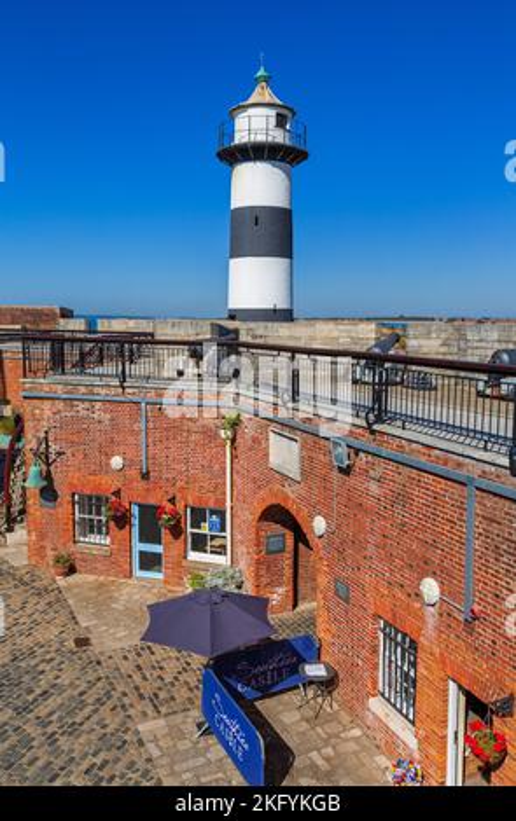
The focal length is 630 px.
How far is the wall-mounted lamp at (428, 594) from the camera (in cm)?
719.1
